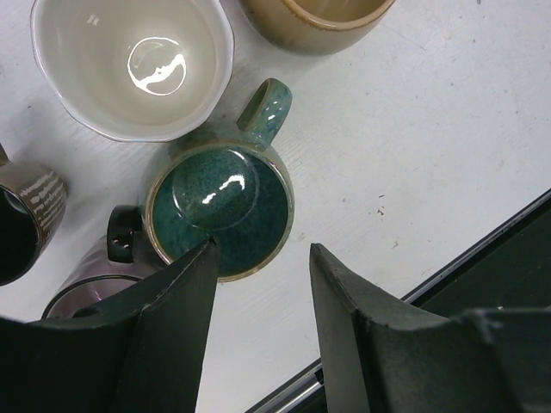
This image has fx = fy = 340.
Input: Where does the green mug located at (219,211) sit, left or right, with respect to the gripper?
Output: left
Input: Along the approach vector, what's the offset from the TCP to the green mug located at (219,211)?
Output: ~98 mm
